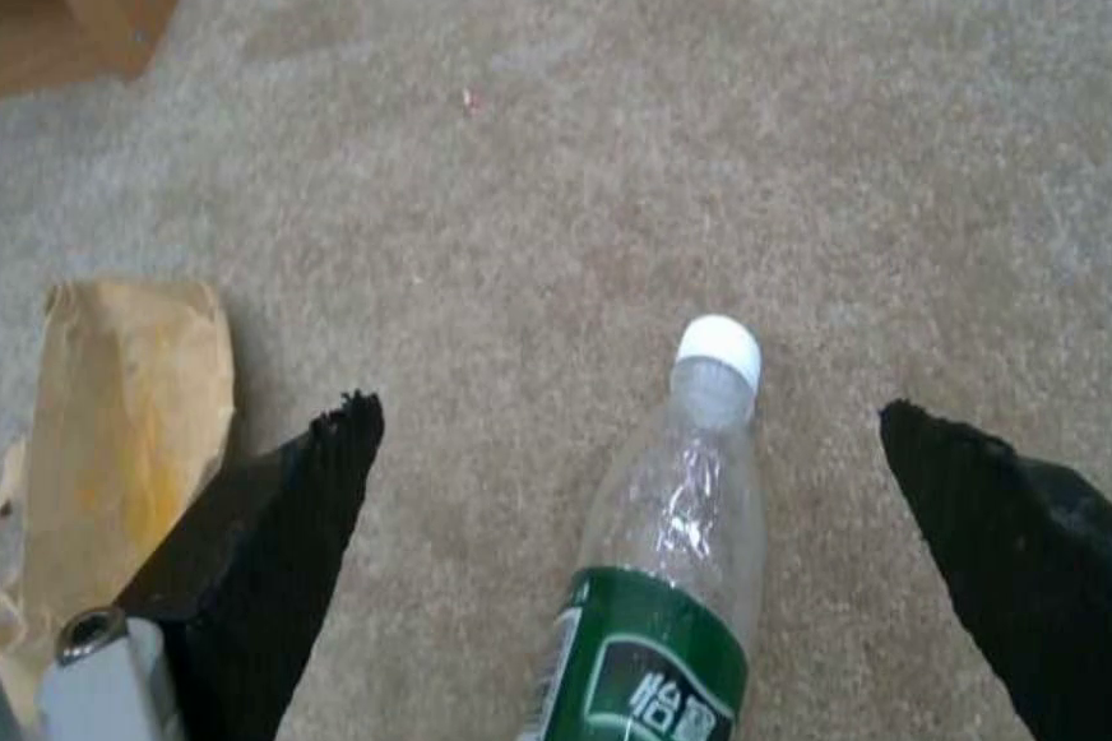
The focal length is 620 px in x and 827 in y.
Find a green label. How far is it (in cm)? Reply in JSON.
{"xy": [624, 739], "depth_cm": 15.4}
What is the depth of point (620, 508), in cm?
19.3
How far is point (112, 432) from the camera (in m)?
0.252
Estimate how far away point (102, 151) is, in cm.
42.8
